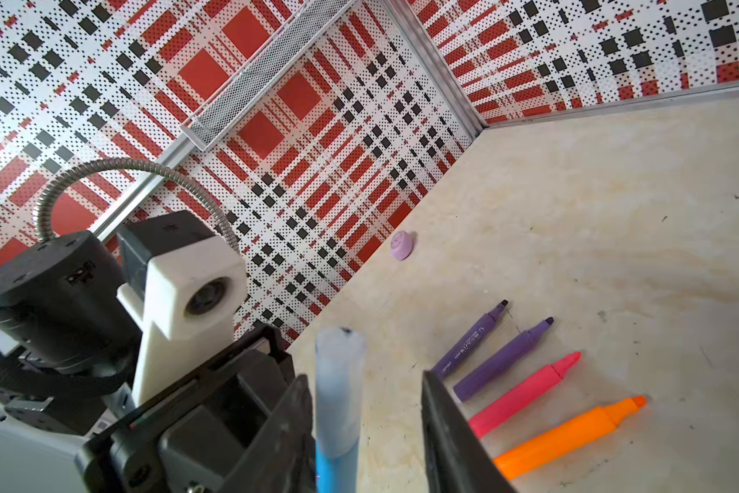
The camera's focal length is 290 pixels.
Query: In the wrist view, how should the gripper be shifted to sit in line with the orange pen?
Result: Shift 16.8 cm to the right and 12.4 cm down.
Query: the depth at the orange pen?
Result: Estimated at 21.2 cm.
